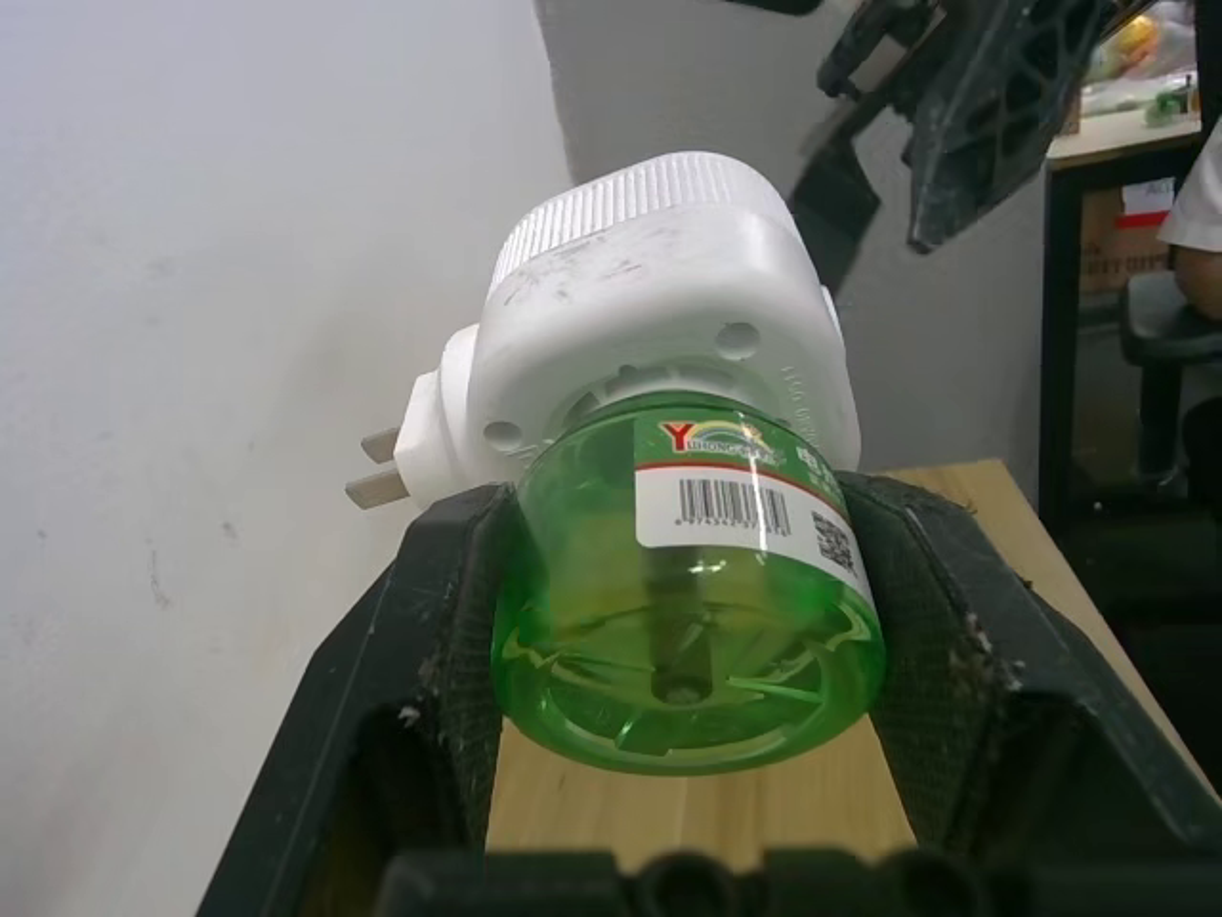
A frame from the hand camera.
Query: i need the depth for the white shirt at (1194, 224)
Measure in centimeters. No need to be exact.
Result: Roughly 80 cm from the viewpoint.
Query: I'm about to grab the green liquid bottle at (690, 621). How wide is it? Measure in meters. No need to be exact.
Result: I'd put it at 0.04 m.
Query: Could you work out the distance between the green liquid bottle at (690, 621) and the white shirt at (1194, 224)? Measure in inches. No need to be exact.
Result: approx 39 in
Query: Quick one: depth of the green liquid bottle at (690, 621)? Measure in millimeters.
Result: Approximately 74 mm.
